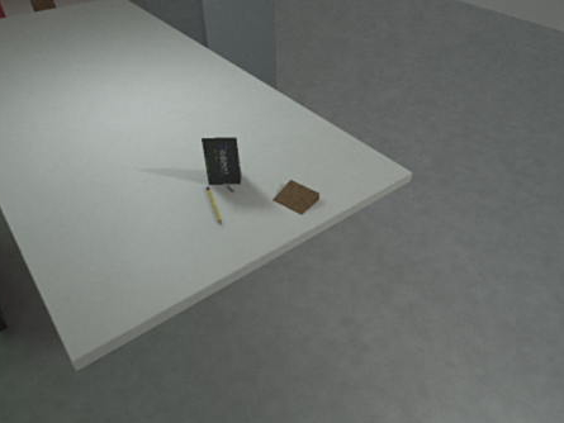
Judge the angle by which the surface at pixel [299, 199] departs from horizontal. 15°
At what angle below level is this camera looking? 42°
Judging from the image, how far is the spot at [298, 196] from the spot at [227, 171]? 18.3cm
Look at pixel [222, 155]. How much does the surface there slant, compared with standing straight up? 0°
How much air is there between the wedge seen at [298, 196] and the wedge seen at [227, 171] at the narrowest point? 10.1cm
